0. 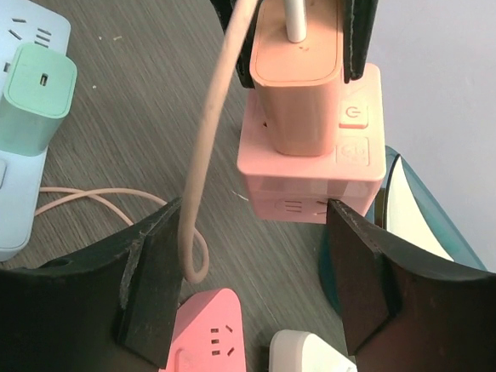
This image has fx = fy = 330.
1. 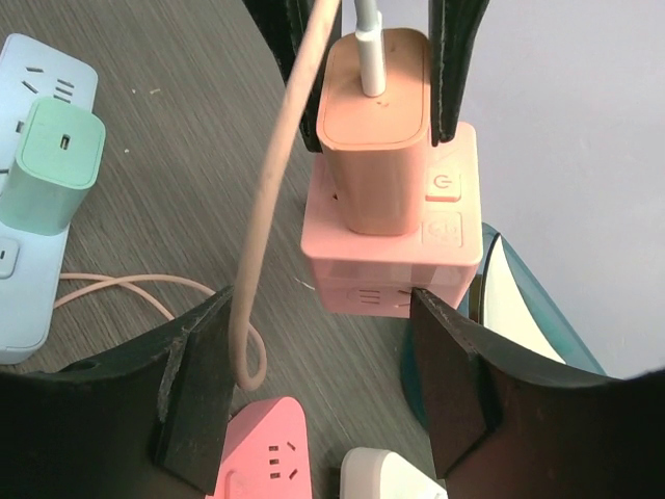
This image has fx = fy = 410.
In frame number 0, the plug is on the left.
